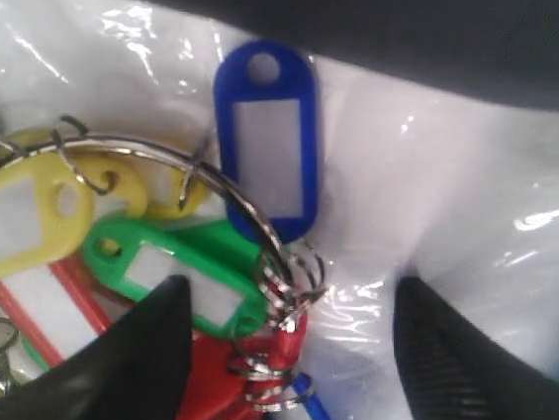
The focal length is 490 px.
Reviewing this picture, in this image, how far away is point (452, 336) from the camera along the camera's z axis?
0.093 meters

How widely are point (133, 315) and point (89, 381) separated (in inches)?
0.81

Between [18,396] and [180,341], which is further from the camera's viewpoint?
[180,341]

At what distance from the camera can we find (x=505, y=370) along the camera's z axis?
0.257 feet

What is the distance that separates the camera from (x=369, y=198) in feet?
0.372

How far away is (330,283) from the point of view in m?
0.113

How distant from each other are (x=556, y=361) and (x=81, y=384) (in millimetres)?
108

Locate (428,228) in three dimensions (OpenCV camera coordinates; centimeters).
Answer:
(3.5, 0.4, 11.5)

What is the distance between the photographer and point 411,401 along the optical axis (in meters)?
0.112

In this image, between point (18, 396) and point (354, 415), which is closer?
point (18, 396)

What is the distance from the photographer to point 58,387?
74 millimetres

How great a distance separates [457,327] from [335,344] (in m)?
0.035

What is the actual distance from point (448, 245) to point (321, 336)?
3.8 centimetres

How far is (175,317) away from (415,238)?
58 millimetres

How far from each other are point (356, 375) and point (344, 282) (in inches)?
1.05

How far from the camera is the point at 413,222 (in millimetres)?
115

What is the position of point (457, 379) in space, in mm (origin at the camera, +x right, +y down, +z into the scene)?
(33, 31, 91)

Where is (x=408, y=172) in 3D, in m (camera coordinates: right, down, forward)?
(0.030, -0.009, 0.112)

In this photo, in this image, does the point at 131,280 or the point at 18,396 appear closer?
the point at 18,396

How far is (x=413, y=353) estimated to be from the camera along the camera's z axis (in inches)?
4.46

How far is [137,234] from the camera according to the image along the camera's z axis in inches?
4.04
